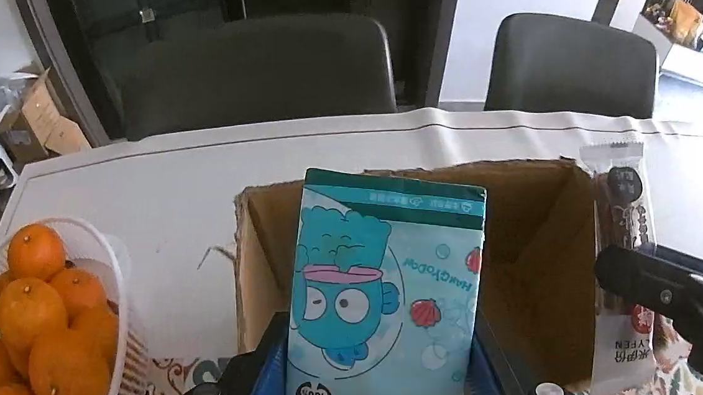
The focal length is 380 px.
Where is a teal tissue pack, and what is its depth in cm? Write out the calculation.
Location: (386, 273)
Edge pixels: (291, 291), (475, 309)
Span in the image = √((475 - 291)² + (309 - 291)²) = 185 px
Actual span ≈ 5.0 cm
Distance from the camera = focal length × actual span / span in the image = 380 × 5.0 / 185 = 10.3 cm
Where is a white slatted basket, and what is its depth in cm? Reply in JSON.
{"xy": [86, 245], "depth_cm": 29.7}
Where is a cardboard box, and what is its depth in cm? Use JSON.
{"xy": [537, 259], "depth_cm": 31.8}
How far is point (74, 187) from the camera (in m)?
0.398
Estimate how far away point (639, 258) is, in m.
0.116
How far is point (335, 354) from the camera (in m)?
0.099
